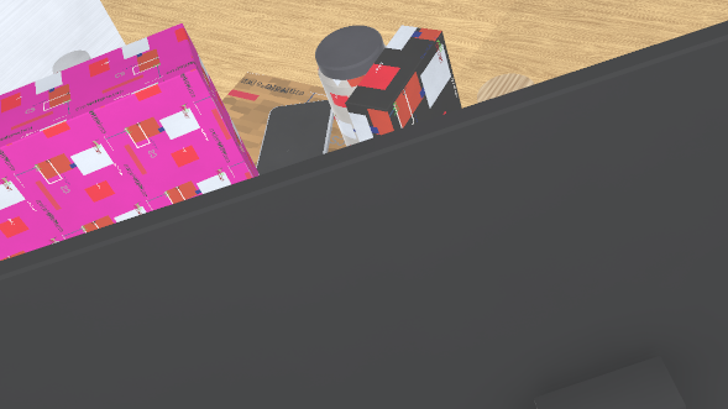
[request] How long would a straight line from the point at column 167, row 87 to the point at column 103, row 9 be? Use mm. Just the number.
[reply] 624
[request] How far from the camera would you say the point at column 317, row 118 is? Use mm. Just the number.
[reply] 964
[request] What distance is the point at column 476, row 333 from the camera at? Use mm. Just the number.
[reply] 336
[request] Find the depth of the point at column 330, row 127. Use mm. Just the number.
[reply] 952
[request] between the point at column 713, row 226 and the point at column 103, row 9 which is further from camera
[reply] point at column 103, row 9
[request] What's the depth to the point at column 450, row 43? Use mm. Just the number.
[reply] 1989
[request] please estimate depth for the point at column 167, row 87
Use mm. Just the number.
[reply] 584
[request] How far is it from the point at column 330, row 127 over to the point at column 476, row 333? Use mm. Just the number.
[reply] 634
